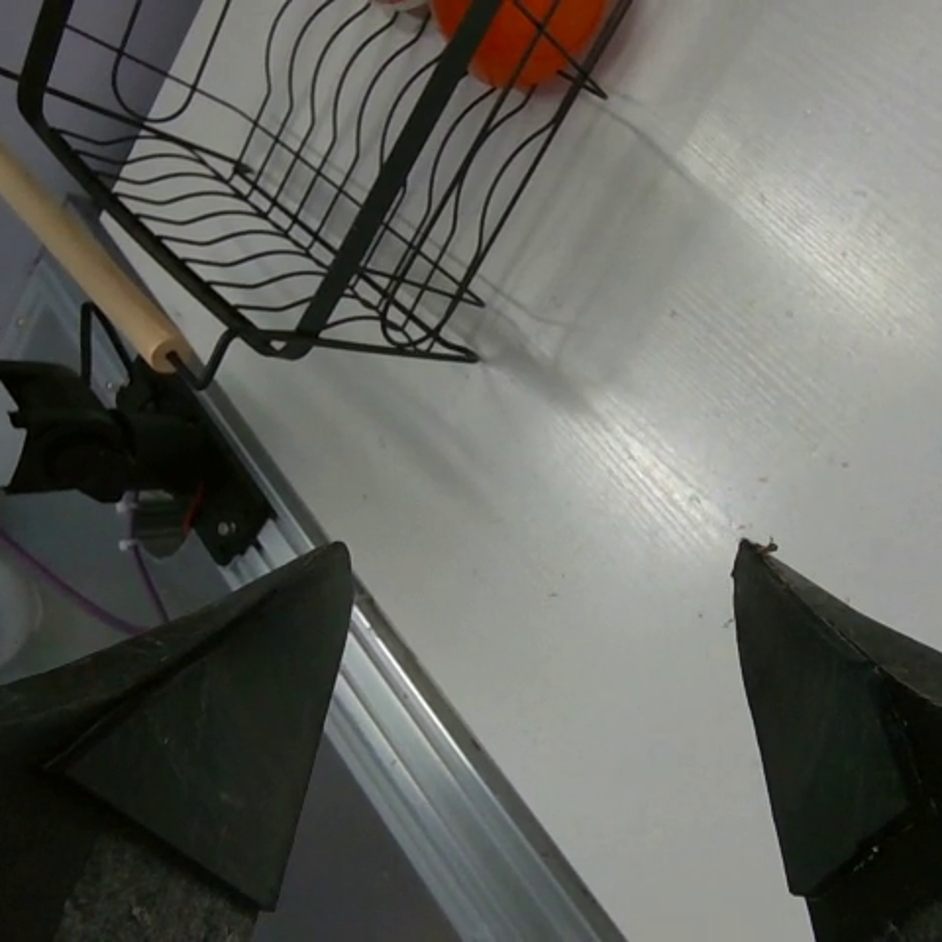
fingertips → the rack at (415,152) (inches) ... 10
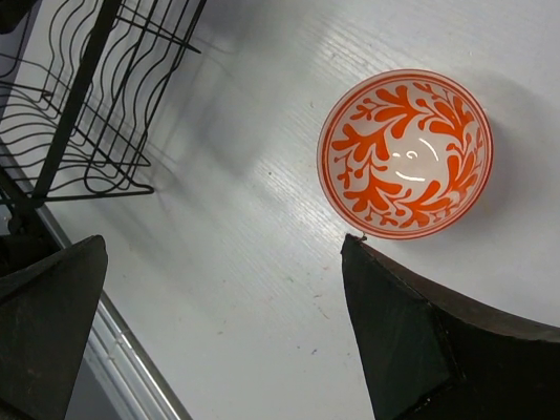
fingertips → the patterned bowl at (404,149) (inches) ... 9
